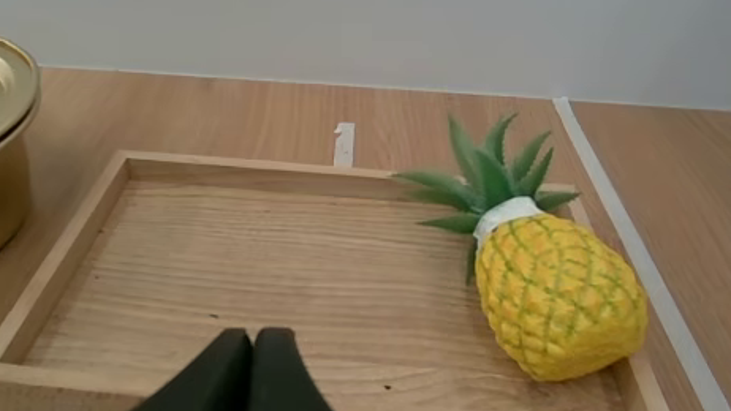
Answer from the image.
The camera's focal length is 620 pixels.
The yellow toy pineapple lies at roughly 22.2cm from the camera.
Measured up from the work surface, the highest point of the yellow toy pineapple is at 6.6cm.
